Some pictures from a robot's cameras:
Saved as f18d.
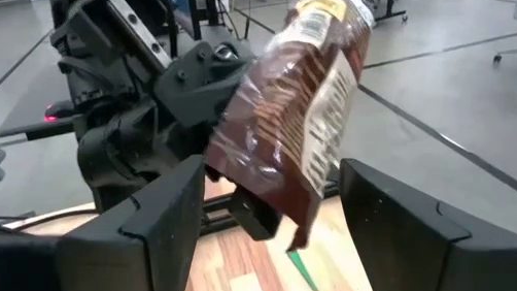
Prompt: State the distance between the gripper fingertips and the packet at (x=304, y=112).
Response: About 27 millimetres

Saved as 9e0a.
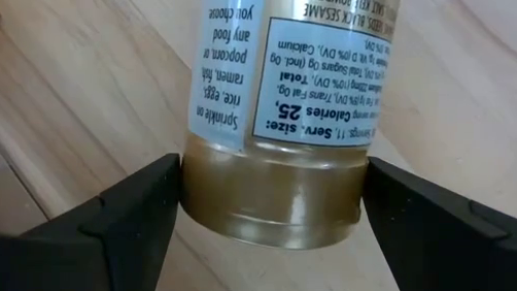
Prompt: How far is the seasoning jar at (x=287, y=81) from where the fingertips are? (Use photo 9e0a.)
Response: About 38 millimetres

